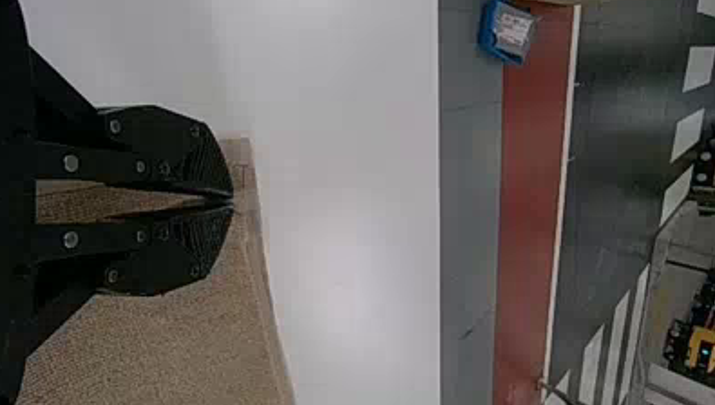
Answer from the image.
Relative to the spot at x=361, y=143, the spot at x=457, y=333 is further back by 1.77 metres.
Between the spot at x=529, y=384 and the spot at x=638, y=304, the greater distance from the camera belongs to the spot at x=638, y=304.
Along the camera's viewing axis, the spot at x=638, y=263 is 4.95 metres out.
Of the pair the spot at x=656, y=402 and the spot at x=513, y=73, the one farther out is the spot at x=656, y=402.
